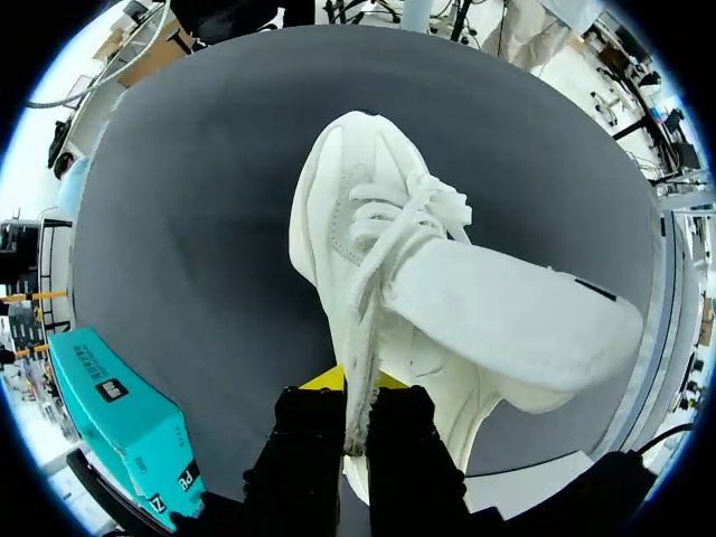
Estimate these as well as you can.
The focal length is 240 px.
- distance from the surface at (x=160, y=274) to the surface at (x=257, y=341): 18.5 cm.
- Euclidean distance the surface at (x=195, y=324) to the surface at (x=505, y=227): 39.0 cm.
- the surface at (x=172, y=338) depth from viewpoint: 25.2 cm.
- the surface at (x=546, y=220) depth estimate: 21.6 cm.
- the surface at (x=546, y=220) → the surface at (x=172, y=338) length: 52.0 cm.
